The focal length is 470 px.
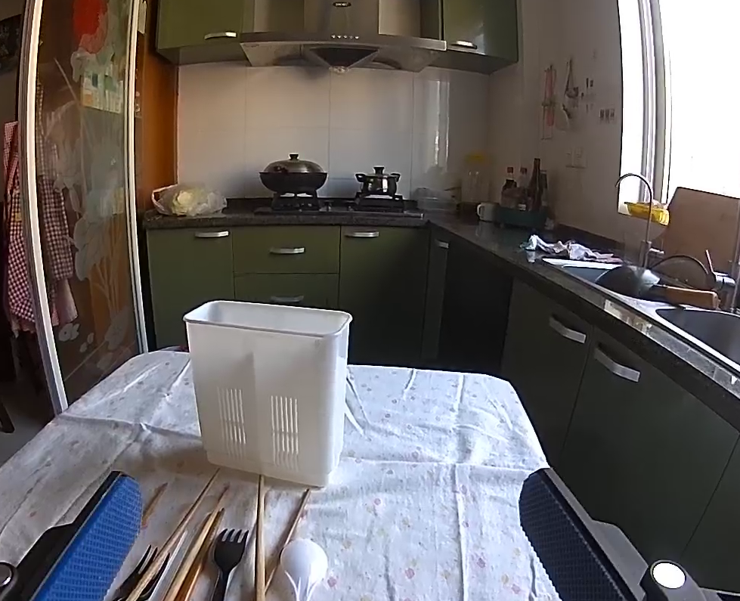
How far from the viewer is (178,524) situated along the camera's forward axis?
1.131 feet

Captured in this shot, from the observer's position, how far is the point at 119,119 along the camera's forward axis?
63.66 inches

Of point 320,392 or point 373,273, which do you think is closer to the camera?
point 320,392

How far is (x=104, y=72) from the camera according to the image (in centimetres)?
139.9

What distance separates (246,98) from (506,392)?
225.5cm

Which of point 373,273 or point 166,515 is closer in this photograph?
point 166,515

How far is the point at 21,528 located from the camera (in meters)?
0.296

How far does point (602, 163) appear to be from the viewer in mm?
1617

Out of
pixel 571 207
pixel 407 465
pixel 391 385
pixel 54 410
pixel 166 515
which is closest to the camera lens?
pixel 166 515

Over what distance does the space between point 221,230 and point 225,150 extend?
2.219 feet

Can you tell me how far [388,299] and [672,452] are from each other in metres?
1.641

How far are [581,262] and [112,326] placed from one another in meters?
1.668

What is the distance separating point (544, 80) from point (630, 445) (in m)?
1.851

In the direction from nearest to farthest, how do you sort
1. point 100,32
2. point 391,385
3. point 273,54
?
point 391,385, point 100,32, point 273,54

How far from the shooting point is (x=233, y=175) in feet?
7.935

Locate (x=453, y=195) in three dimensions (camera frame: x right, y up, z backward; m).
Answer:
(0.469, 0.591, -2.546)

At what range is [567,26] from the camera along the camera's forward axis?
1677mm

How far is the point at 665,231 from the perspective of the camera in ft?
4.020

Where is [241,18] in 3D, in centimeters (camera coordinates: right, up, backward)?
(-56.3, 135.4, -185.6)

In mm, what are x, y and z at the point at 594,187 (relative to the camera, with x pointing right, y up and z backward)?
(902, 469, -1681)

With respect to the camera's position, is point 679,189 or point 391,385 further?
point 679,189

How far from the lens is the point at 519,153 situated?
7.335 ft

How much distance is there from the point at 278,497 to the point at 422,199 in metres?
2.285
